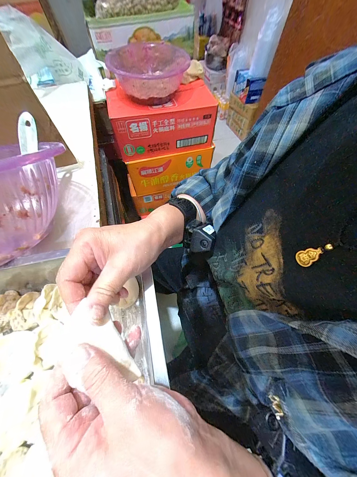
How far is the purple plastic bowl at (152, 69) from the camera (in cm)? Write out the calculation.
Endpoints: (104, 62), (190, 62)
Physical span ~ 35.2 cm
Apparent span = 190 - 104 = 86 px
Focal length ~ 180 px
Depth = focal length * physical span / apparent span = 180 * 35.2 / 86 = 73.7 cm
